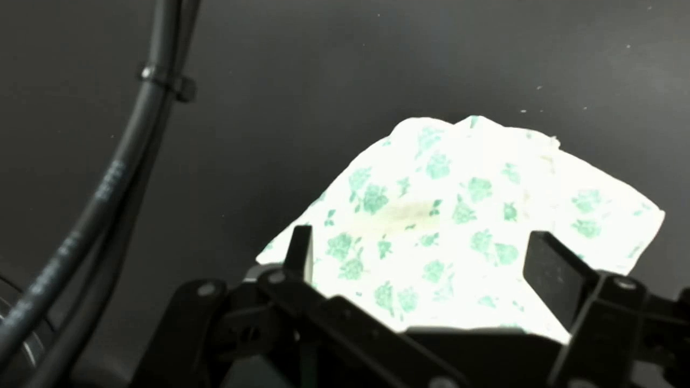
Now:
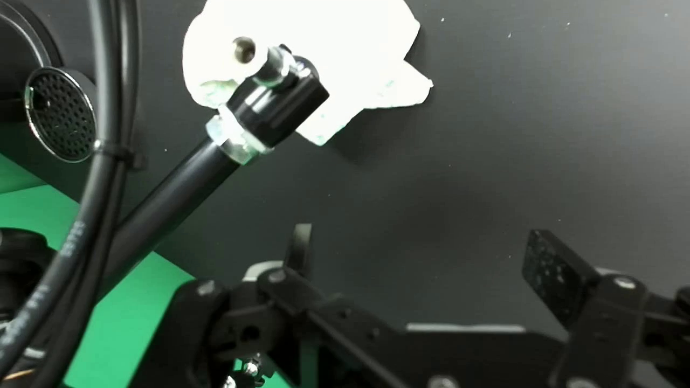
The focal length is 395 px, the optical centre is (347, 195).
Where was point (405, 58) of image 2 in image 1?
out of view
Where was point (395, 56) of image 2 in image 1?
out of view
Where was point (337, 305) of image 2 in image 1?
on the gripper
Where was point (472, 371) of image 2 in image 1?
on the gripper
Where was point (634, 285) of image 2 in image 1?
on the gripper
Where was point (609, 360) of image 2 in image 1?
on the gripper
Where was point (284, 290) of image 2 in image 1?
on the gripper
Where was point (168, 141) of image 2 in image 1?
out of view
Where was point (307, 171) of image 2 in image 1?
out of view
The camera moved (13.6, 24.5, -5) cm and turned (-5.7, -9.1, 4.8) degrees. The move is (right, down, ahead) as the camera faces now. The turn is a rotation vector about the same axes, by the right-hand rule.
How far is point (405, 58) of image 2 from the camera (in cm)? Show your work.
Same point in image 1: out of view, so can't triangulate
Depth ≈ 29.3 cm
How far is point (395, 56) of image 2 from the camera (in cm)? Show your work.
Same point in image 1: out of view, so can't triangulate
Depth ≈ 29.0 cm
